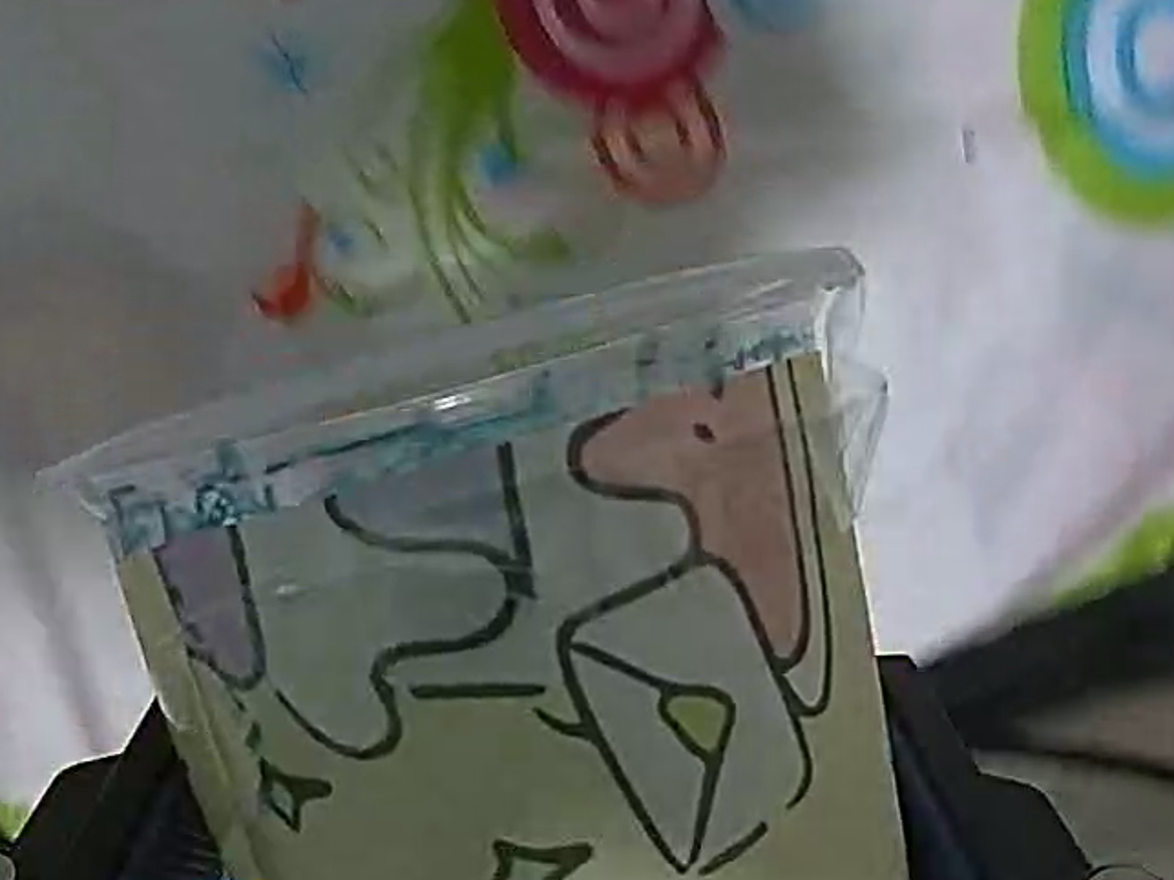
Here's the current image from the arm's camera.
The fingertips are 4.1cm off the tabletop.
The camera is 14.5cm above the tabletop.
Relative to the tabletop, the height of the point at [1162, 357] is 0.0cm.
